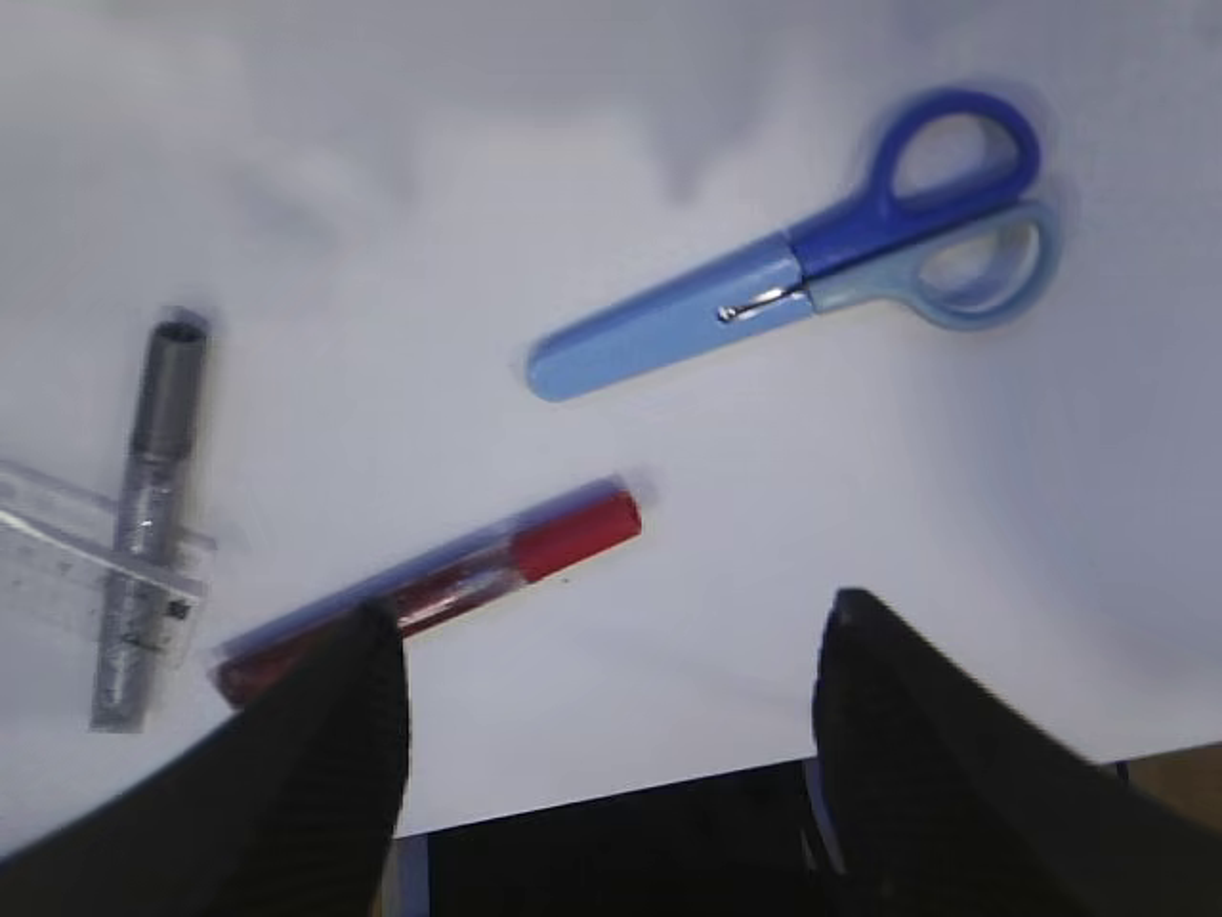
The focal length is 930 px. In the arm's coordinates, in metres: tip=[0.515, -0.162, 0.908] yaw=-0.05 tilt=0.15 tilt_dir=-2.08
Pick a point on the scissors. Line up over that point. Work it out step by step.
Scissors: at (802, 277)
Spot straight below the gripper: (629, 270)
Offset right in the picture ≈ 0.039 m
Offset up in the picture ≈ 0.002 m
Picture right, in the arm's axes = (cos(yaw), sin(yaw)) = (cos(-0.05), sin(-0.05)) = (0.999, -0.050)
Picture up, in the arm's axes = (-sin(yaw), cos(yaw)) = (0.050, 0.999)
Move = offset right · picture right + offset up · picture up = 0.039 · (0.999, -0.050) + 0.002 · (0.050, 0.999) = (0.039, 0.000) m
New position = tip + move = (0.515, -0.162) + (0.039, 0.000) = (0.554, -0.162) m
Length of the move = √(0.039² + 0.000²) = 0.039 m
Lined up before the move (within 0.02 m)? 0.039 ≥ 0.02, so no
